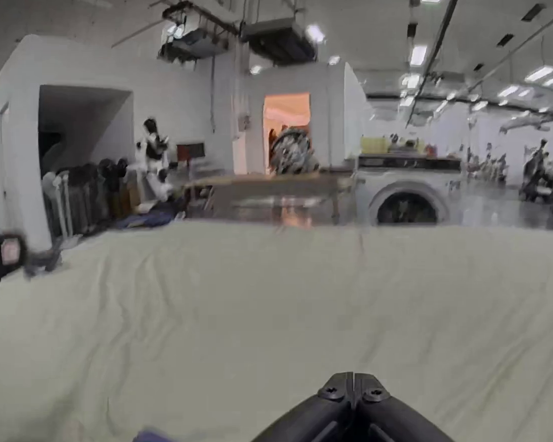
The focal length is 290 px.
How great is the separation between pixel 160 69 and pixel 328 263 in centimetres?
615.1

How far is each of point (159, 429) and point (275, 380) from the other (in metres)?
0.160

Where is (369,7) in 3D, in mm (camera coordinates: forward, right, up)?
(5796, 1935, 5553)

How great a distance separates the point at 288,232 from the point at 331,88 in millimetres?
6080

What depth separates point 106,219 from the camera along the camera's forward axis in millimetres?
4751

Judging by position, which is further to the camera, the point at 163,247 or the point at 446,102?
the point at 446,102

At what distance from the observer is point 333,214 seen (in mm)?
1639

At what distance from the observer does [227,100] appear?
6236mm

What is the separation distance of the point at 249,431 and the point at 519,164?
28.435ft

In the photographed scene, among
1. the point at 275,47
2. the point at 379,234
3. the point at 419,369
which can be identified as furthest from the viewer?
the point at 275,47

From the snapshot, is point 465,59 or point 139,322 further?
point 465,59

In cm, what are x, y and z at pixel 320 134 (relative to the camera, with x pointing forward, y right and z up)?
(639.6, 94.9, 201.4)

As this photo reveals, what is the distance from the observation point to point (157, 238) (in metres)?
1.034

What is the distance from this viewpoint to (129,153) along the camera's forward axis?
492.0cm

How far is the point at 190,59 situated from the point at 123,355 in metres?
7.093

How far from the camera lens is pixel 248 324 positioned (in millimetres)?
462

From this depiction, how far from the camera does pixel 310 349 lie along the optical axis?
380mm

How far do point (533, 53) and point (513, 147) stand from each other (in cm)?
279.3

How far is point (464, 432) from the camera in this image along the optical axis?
0.188 m

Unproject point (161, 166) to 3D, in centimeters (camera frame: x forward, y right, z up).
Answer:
(400.3, -169.2, 79.0)

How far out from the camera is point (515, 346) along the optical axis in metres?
0.277

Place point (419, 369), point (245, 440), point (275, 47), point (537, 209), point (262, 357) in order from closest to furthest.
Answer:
point (245, 440) → point (419, 369) → point (262, 357) → point (537, 209) → point (275, 47)
